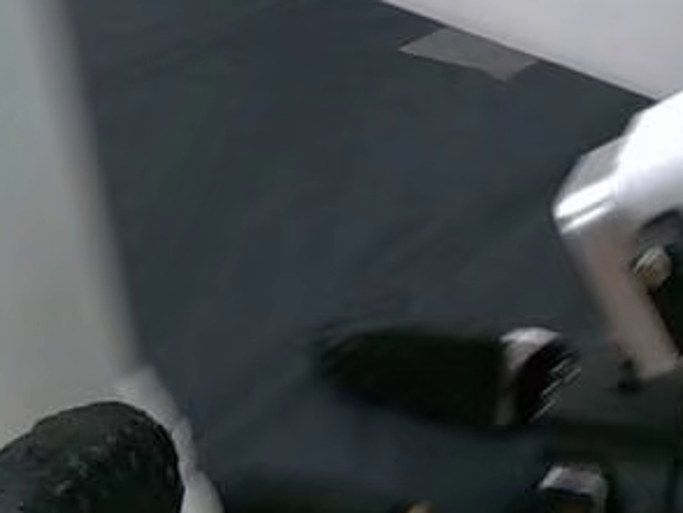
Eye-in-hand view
Q: Find the depth of the surface at column 396, row 75. I need it in cm. Return JSON.
A: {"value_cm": 52.3}
Q: Distance of the surface at column 428, row 217 from the lens? I need it in cm. Return JSON.
A: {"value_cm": 39.3}
Q: Does the surface at column 591, row 70 appear deeper in the image than the surface at column 621, row 147? Return JSON.
A: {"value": true}
